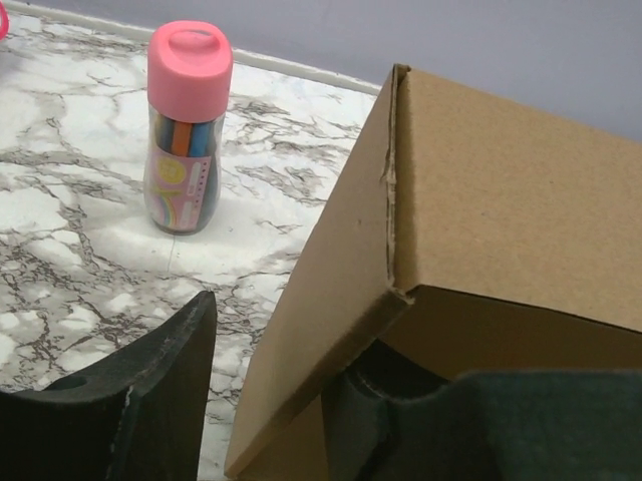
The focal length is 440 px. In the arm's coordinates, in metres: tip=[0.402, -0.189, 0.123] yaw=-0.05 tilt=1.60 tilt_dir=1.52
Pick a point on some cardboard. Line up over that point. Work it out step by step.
Cardboard: at (504, 253)
Spot straight below the gripper: (222, 414)
Error right in the picture ≈ 0.030 m
Error up in the picture ≈ -0.035 m (measured in the arm's xy plane; from this camera angle, the point appears above the landing spot)
Picture right, in the arm's axes = (cos(yaw), sin(yaw)) = (cos(-0.05), sin(-0.05)) = (0.999, -0.050)
Picture up, in the arm's axes = (-sin(yaw), cos(yaw)) = (0.050, 0.999)
Move = error right × picture right + error up × picture up = 0.030 × (0.999, -0.050) + (-0.035) × (0.050, 0.999) = (0.028, -0.036) m
Target = tip + move = (0.402, -0.189) + (0.028, -0.036) = (0.430, -0.225) m
Distance to move = √(0.028² + (-0.036)²) = 0.046 m
Lined up to begin with (within 0.02 m)? 0.046 ≥ 0.02, so no
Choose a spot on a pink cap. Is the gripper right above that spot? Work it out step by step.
Pink cap: at (191, 54)
Spot straight below the gripper: (222, 414)
Error right in the picture ≈ -0.042 m
Error up in the picture ≈ 0.122 m
Picture right, in the arm's axes = (cos(yaw), sin(yaw)) = (cos(-0.05), sin(-0.05)) = (0.999, -0.050)
Picture up, in the arm's axes = (-sin(yaw), cos(yaw)) = (0.050, 0.999)
Move = error right × picture right + error up × picture up = -0.042 × (0.999, -0.050) + 0.122 × (0.050, 0.999) = (-0.036, 0.124) m
Target = tip + move = (0.402, -0.189) + (-0.036, 0.124) = (0.366, -0.065) m
Distance to move = √((-0.036)² + 0.124²) = 0.129 m
Lined up (within 0.02 m)? 0.129 ≥ 0.02, so no
